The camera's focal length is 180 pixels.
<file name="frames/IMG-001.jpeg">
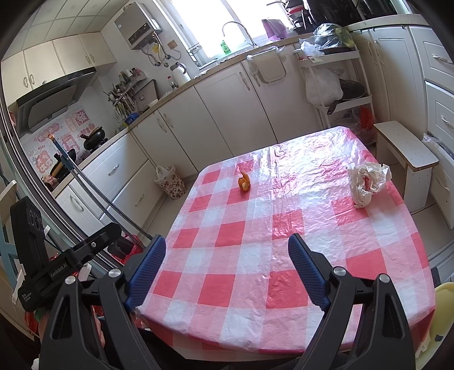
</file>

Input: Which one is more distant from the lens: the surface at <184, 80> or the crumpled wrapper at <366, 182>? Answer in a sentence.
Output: Of the pair the surface at <184, 80> and the crumpled wrapper at <366, 182>, the one farther out is the surface at <184, 80>.
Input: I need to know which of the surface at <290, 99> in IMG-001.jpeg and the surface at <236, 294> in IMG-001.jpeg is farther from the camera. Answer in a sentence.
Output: Of the two, the surface at <290, 99> in IMG-001.jpeg and the surface at <236, 294> in IMG-001.jpeg, the farther is the surface at <290, 99> in IMG-001.jpeg.
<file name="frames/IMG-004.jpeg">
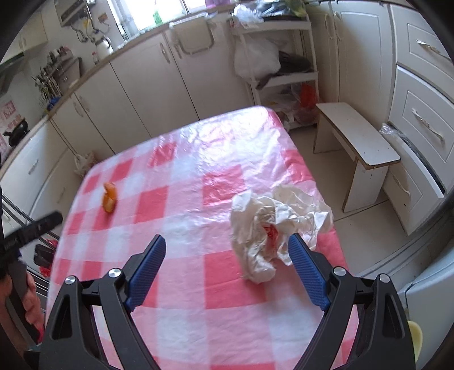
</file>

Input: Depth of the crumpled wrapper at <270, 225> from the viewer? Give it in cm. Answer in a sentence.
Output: In this image, the depth of the crumpled wrapper at <270, 225> is roughly 13.8 centimetres.
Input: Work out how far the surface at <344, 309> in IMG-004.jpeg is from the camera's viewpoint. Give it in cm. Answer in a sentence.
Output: The range from the camera to the surface at <344, 309> in IMG-004.jpeg is 4.5 centimetres.
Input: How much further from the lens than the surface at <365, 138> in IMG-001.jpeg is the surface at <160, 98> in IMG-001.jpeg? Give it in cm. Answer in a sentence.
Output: Behind the surface at <365, 138> in IMG-001.jpeg, at a greater camera distance, sits the surface at <160, 98> in IMG-001.jpeg, by 77.8 centimetres.
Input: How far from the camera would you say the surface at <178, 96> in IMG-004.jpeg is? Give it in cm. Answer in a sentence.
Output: The image puts the surface at <178, 96> in IMG-004.jpeg at a depth of 92.9 centimetres.
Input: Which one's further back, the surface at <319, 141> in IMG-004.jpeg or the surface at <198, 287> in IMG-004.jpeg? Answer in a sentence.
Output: Of the surface at <319, 141> in IMG-004.jpeg and the surface at <198, 287> in IMG-004.jpeg, the camera is farther from the surface at <319, 141> in IMG-004.jpeg.
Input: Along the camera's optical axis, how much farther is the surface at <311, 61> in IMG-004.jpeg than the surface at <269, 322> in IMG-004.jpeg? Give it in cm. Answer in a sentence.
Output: Subtracting the depth of the surface at <269, 322> in IMG-004.jpeg from that of the surface at <311, 61> in IMG-004.jpeg gives 52.1 centimetres.
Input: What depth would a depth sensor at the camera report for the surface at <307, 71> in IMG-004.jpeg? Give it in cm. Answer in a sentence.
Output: Along the camera's viewing axis, the surface at <307, 71> in IMG-004.jpeg is 64.7 centimetres out.
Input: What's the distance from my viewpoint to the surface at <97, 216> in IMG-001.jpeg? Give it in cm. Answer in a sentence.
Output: The distance from the camera to the surface at <97, 216> in IMG-001.jpeg is 97.0 centimetres.
